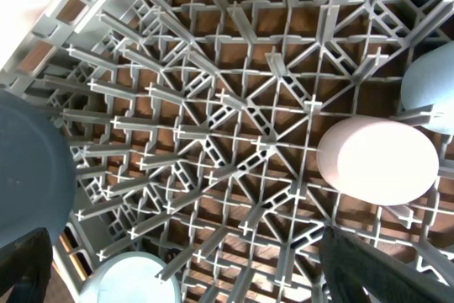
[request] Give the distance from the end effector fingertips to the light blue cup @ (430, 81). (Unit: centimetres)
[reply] 23.2 centimetres
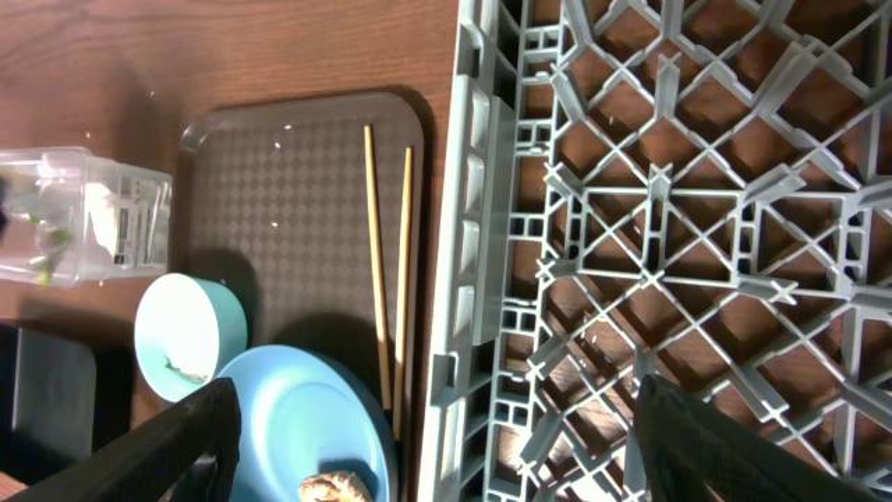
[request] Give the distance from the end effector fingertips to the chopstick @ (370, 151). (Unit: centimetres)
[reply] 31.7 centimetres
